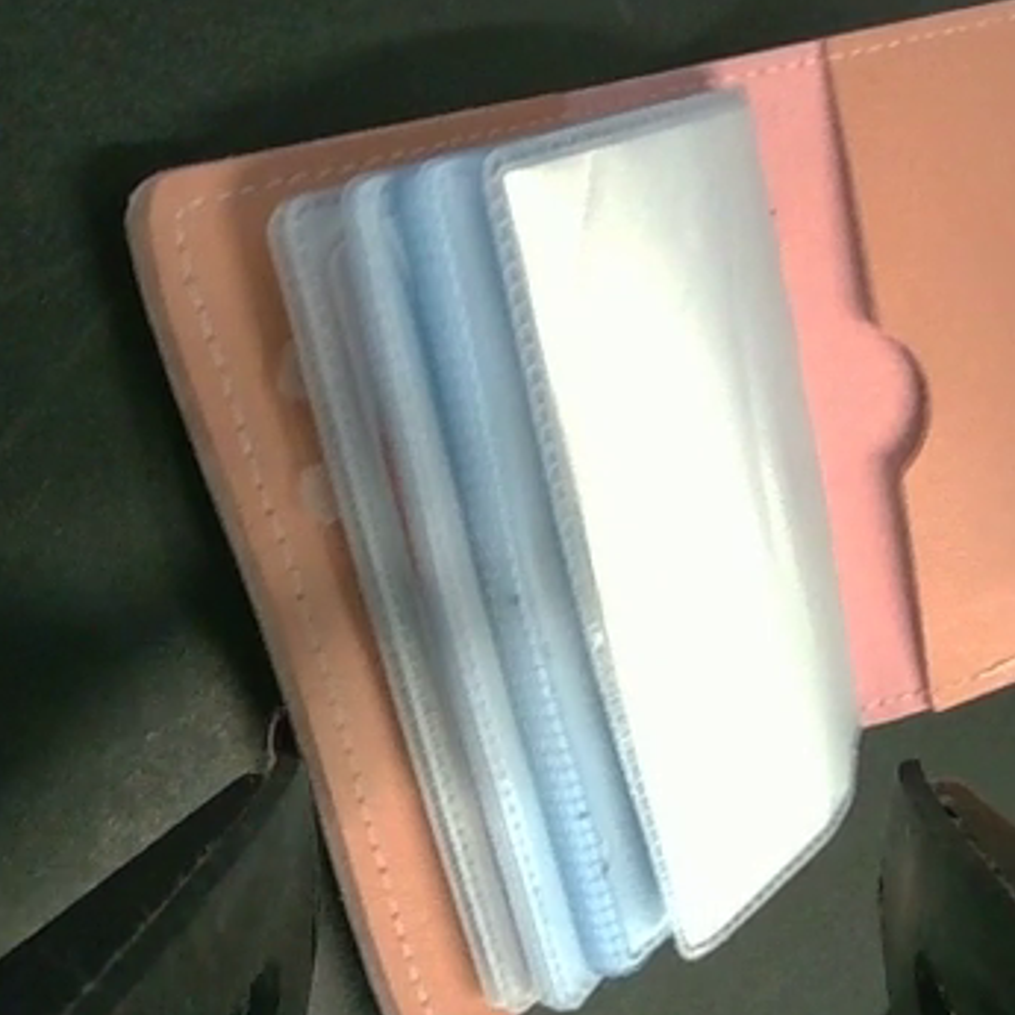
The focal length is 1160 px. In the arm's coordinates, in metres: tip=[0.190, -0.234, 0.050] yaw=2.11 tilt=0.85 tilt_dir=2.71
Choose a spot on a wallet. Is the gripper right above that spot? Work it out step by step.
Wallet: pixel (992, 269)
Where the gripper would land: (374, 750)
Error right in the image ≈ 0.094 m
Error up in the image ≈ 0.057 m
Image right, in the arm's axes = (cos(yaw), sin(yaw)) = (cos(2.11), sin(2.11)) = (-0.513, 0.858)
Image up, in the arm's axes = (-sin(yaw), cos(yaw)) = (-0.858, -0.513)
Move = error right × image right + error up × image up = 0.094 × (-0.513, 0.858) + 0.057 × (-0.858, -0.513) = (-0.097, 0.051) m
Goal = tip + move = (0.190, -0.234) + (-0.097, 0.051) = (0.093, -0.183) m
Distance to move = √((-0.097)² + 0.051²) = 0.110 m
Lined up (within 0.02 m)? 0.110 ≥ 0.02, so no
